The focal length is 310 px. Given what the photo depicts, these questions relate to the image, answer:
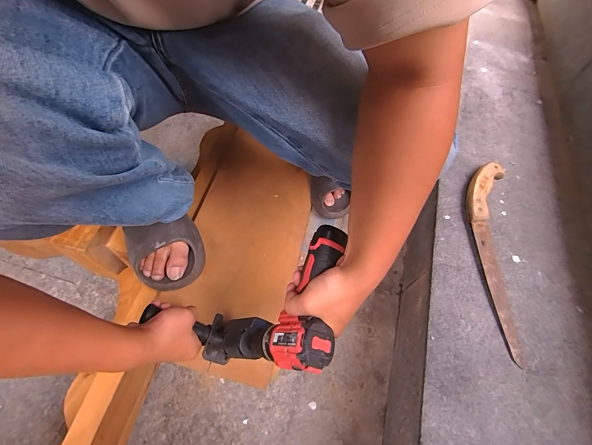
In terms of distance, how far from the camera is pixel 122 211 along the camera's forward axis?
1.173 ft

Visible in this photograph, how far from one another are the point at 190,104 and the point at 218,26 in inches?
5.47

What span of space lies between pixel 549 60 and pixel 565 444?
1.043 metres

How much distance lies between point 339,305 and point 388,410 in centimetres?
38.8

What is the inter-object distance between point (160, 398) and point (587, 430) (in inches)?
28.05

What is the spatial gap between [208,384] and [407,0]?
0.677 meters

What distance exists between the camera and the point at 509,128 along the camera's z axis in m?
0.782

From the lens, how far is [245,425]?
588 millimetres

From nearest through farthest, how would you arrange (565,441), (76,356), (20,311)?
1. (20,311)
2. (76,356)
3. (565,441)

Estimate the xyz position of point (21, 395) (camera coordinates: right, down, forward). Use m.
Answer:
(-0.528, 0.332, 0.591)

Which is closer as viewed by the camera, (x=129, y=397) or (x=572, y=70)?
(x=129, y=397)

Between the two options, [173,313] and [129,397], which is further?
[129,397]

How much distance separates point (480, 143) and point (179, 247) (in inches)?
28.55

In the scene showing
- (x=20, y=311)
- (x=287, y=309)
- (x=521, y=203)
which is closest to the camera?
(x=20, y=311)

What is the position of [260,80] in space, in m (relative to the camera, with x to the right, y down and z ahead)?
(-0.044, -0.173, 0.374)

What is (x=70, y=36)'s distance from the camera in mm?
208

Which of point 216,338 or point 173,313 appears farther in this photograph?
point 216,338

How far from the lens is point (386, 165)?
30.6 cm

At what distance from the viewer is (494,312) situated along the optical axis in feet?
1.741

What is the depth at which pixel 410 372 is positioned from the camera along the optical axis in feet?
1.823

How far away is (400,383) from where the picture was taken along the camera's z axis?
584 millimetres

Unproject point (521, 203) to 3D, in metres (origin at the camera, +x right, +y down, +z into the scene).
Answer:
(0.485, -0.041, 0.661)

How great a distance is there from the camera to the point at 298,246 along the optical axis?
765 mm
